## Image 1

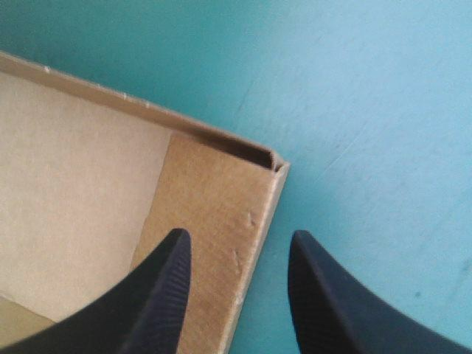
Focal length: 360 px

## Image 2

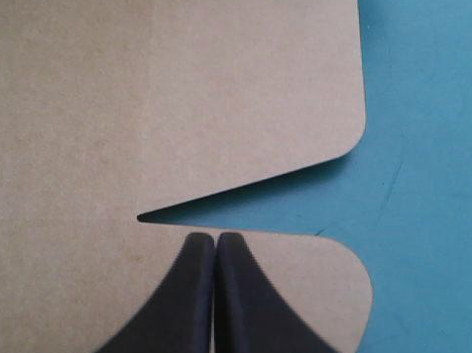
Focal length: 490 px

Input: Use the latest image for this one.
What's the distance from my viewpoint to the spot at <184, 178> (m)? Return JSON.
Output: {"answer_m": 0.218}
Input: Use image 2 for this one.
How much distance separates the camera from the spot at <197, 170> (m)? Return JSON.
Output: {"answer_m": 0.219}
